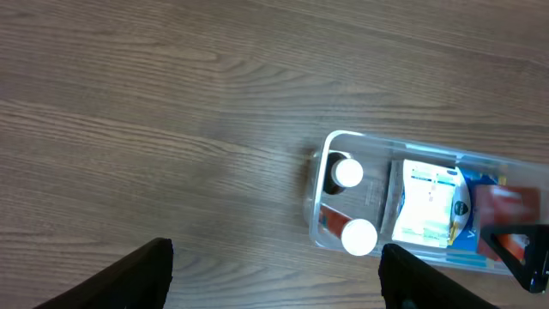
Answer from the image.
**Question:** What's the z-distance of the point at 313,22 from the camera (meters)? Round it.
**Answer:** Around 0.42 m.

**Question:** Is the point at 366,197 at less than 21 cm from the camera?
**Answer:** no

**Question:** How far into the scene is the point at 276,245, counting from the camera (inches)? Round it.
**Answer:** I'd say 15 in.

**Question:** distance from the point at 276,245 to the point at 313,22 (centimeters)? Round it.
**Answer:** Around 33 cm, point to point.

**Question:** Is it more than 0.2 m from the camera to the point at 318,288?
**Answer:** yes

